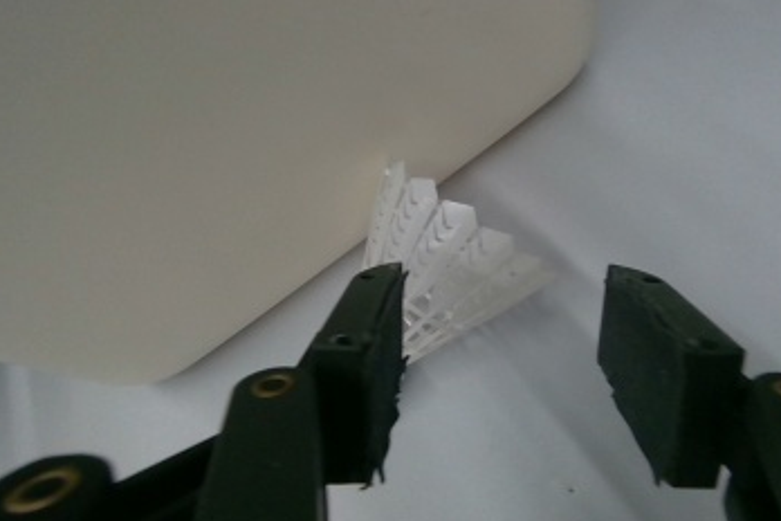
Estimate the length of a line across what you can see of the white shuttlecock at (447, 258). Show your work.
Real size ≈ 5.9 cm
Edges: (394, 164), (482, 321)
Apparent size = sqrt((482 - 394)^2 + (321 - 164)^2) = 180 px
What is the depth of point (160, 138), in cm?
11.4
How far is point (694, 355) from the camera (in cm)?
7.0
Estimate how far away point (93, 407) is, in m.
0.199
